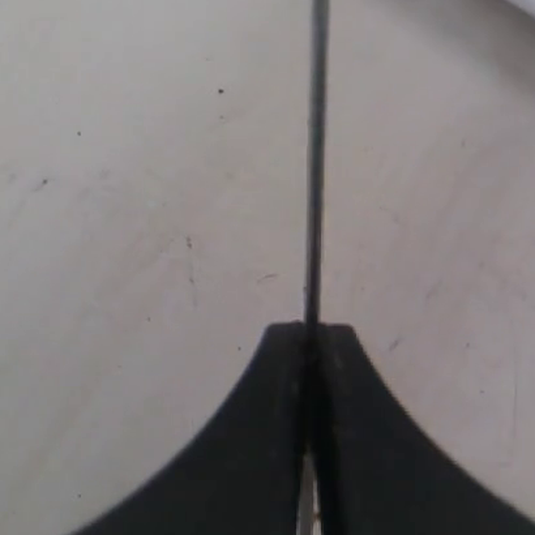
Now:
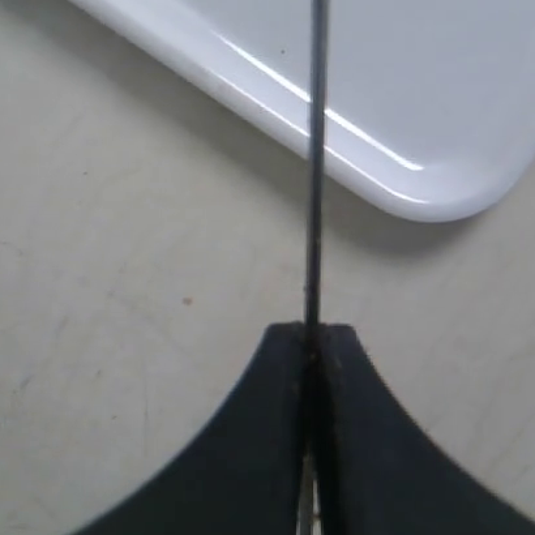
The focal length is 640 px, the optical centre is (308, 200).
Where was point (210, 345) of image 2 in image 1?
out of view
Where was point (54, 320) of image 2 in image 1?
[425, 286]
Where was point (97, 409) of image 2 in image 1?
[464, 380]
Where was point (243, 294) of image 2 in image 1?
out of view
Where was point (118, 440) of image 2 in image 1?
[484, 416]
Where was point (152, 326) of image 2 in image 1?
[524, 302]
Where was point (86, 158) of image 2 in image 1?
[465, 130]
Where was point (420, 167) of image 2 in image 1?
out of view
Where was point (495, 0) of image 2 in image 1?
out of view
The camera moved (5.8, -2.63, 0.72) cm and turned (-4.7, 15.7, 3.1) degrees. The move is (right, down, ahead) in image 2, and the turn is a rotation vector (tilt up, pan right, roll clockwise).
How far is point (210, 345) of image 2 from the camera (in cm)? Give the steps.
Same point in image 1: out of view, so can't triangulate
Depth ≈ 19.6 cm
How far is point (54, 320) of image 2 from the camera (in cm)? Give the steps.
Same point in image 1: (425, 286)
Lens distortion: small
With the camera's turn undone = (425, 286) rotated by (4.7, -15.7, -3.1) degrees = (251, 230)
Shift in x = 251 - 54 = 197 px
Pixels from centre = 251 - 308 = -57 px
Depth = (focal length · move right - pixels from centre · move ahead) / shift = (640 · 5.8 - (-57) · 0.72) / 197 = (3712 - (-41.04)) / 197 = 3753.04 / 197 = 19.1 cm
